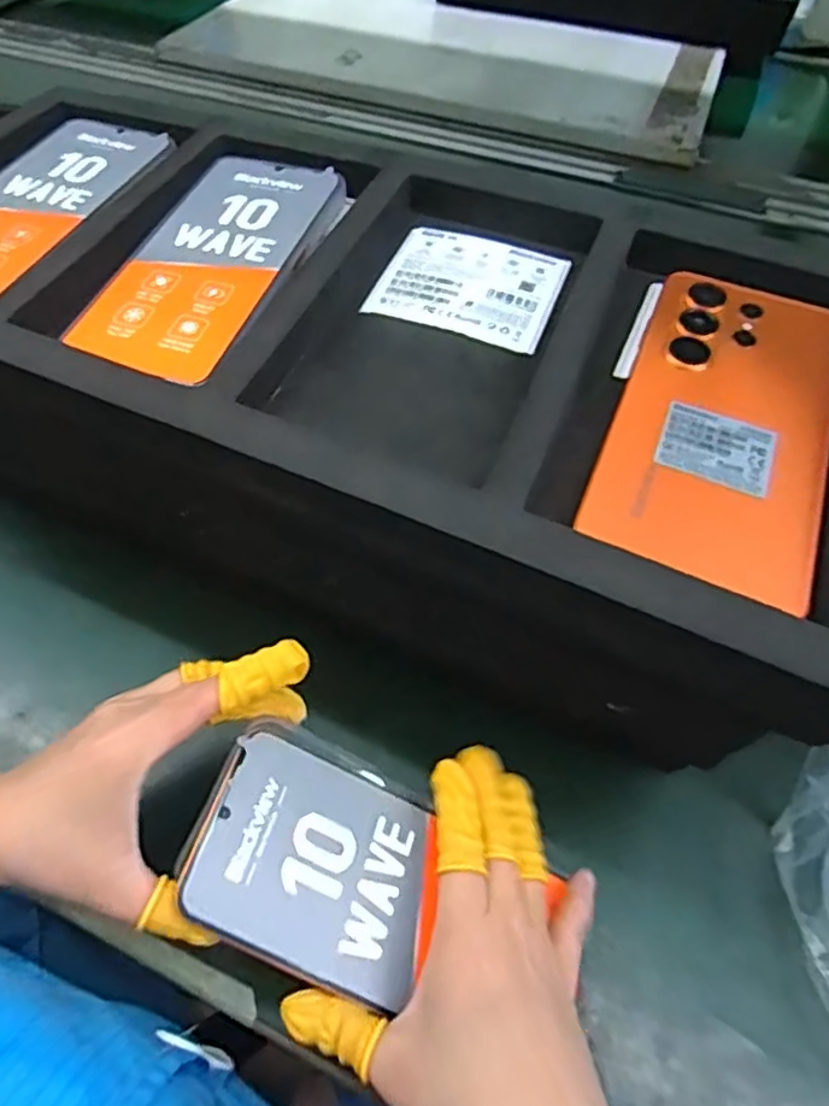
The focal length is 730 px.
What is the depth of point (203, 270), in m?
0.35
